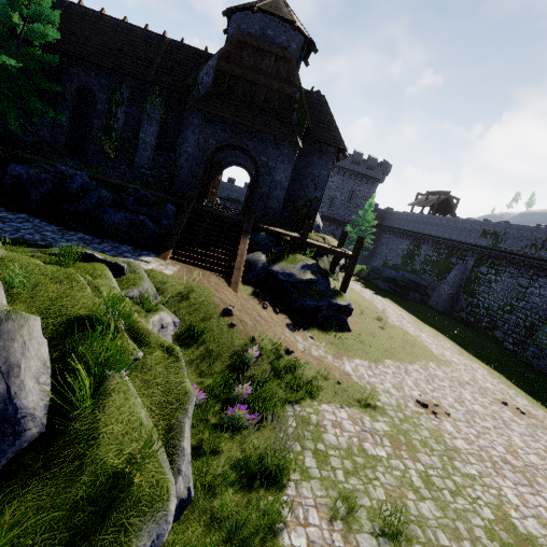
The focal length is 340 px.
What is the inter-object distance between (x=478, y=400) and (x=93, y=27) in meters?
28.4

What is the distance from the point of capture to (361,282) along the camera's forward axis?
130 ft

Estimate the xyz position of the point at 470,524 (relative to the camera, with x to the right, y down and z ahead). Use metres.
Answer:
(4.27, 5.46, 7.36)

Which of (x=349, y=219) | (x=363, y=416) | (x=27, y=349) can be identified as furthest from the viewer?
(x=349, y=219)

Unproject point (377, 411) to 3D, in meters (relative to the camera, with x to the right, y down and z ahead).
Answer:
(3.35, 4.46, 11.01)

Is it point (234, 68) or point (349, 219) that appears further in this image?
point (349, 219)

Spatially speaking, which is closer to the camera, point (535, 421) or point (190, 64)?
point (535, 421)

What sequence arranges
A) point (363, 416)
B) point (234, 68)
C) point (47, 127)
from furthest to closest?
point (47, 127) > point (234, 68) > point (363, 416)

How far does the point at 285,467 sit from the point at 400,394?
7.07 meters

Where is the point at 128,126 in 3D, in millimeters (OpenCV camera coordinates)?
(-8797, -8924, 21167)

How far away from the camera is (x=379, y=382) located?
43.4 feet

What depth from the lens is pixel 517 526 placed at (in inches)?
305

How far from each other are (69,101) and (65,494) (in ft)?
75.6

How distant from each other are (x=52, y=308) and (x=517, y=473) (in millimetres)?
12745

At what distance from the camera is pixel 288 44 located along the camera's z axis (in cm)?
2155

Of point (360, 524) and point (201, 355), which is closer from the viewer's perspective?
point (360, 524)

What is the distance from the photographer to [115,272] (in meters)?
9.70

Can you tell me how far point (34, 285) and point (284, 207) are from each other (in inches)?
725

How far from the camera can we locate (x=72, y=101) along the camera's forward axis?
20600mm

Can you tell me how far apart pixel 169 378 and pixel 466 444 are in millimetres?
9671

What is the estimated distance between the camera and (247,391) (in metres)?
8.99

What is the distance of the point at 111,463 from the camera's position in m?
4.46

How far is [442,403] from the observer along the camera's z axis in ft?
43.0
